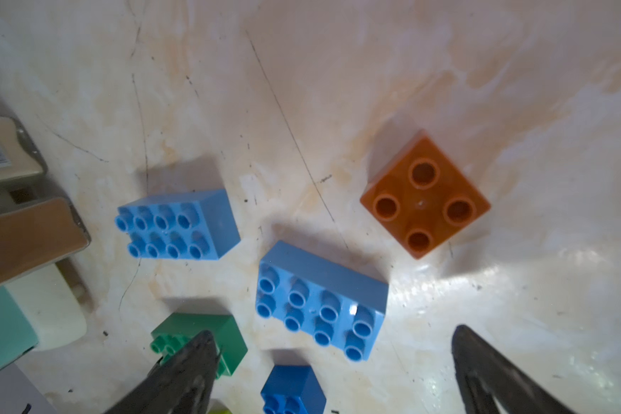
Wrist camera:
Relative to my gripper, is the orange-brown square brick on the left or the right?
right
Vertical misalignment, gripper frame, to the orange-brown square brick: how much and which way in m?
0.054 up
